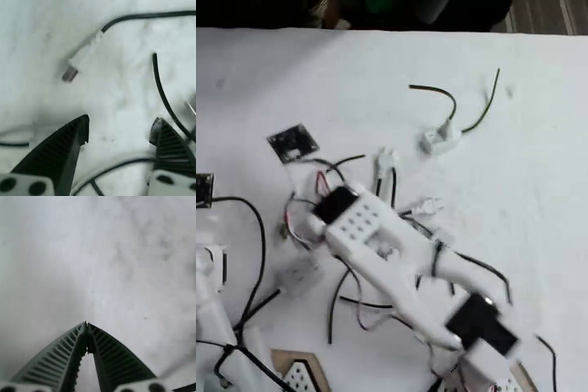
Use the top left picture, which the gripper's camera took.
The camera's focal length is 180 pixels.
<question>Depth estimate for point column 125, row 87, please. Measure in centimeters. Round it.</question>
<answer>17 centimeters</answer>
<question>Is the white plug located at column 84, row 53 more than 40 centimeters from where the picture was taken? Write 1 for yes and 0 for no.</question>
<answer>0</answer>
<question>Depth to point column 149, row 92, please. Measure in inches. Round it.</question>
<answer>7 inches</answer>
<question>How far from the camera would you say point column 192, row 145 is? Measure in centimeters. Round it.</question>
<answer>16 centimeters</answer>
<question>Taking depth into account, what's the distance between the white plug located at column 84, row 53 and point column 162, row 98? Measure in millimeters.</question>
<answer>81 millimeters</answer>
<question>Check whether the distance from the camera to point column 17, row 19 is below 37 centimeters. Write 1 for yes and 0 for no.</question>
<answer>1</answer>
